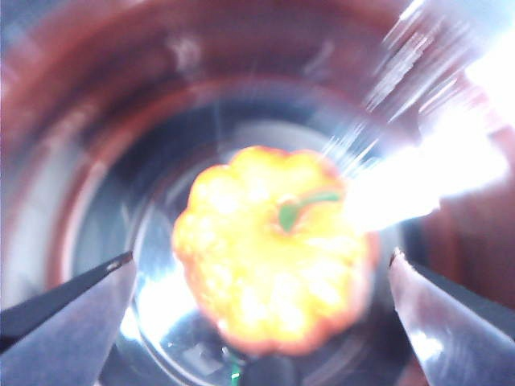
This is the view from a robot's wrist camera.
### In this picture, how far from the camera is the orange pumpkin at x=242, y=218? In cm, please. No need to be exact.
13 cm

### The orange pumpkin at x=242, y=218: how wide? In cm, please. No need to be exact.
7 cm

